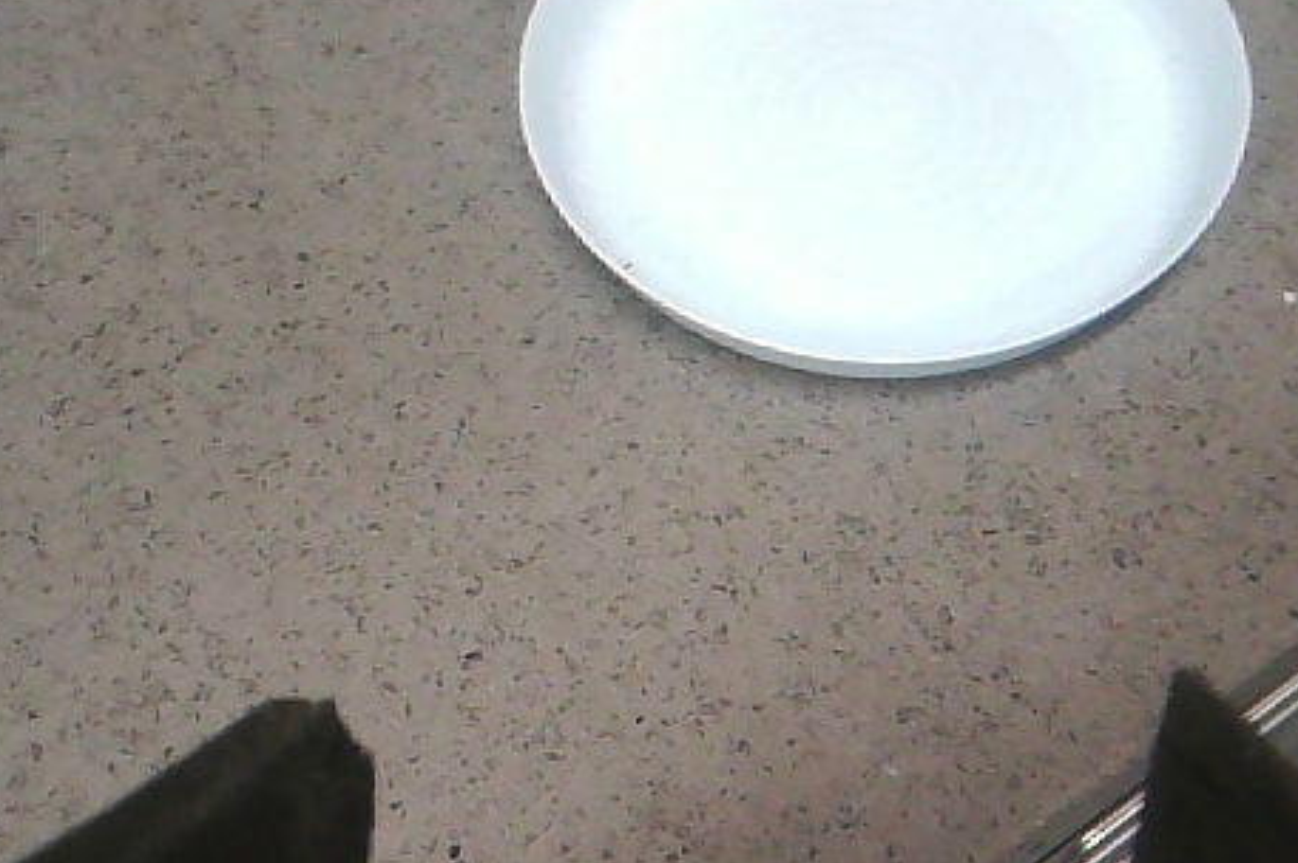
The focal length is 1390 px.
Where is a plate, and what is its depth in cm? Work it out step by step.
Position in the image: (881, 123)
Edge pixels: (524, 122), (1248, 122)
Size in pixels = 1248 - 524 = 724 px
Physical size: about 18.0 cm
Depth = focal length * physical size / size in pixels = 1390 * 18.0 / 724 = 34.6 cm
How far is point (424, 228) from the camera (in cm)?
35.6
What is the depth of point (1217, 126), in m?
0.35
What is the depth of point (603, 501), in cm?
31.7
